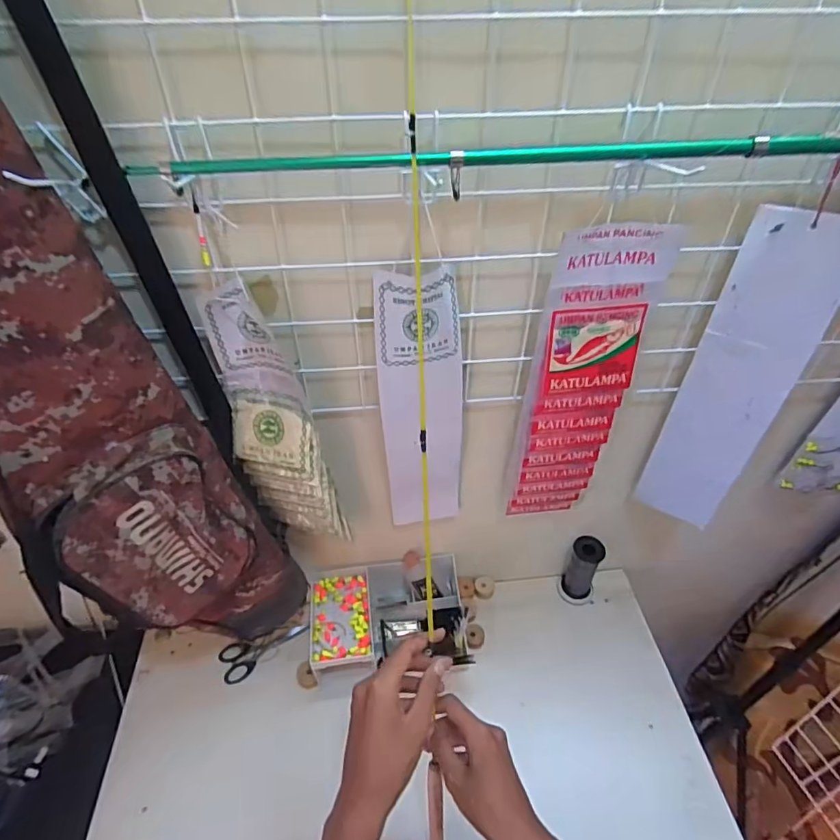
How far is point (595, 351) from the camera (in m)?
0.581
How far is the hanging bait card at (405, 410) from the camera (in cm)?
58.3
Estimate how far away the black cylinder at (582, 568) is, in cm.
85.8
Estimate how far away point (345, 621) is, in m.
0.757
